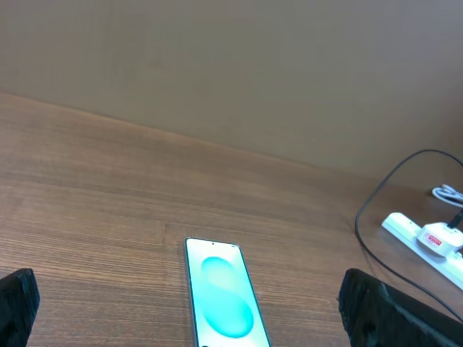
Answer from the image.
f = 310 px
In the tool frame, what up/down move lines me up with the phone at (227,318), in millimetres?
173 down
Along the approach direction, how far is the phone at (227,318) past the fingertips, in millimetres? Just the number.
128
